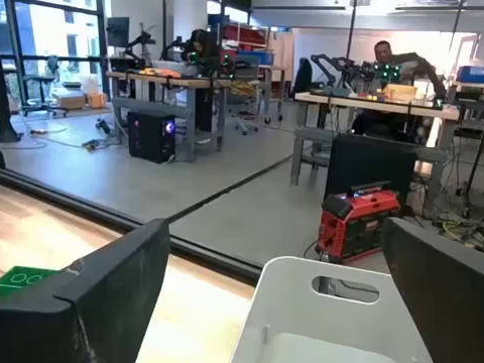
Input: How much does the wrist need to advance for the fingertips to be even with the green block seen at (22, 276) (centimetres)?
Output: roughly 17.6 centimetres
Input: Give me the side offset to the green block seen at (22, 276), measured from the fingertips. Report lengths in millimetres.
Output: 243 millimetres left
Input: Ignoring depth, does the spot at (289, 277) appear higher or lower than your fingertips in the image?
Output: lower
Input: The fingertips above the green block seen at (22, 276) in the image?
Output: yes
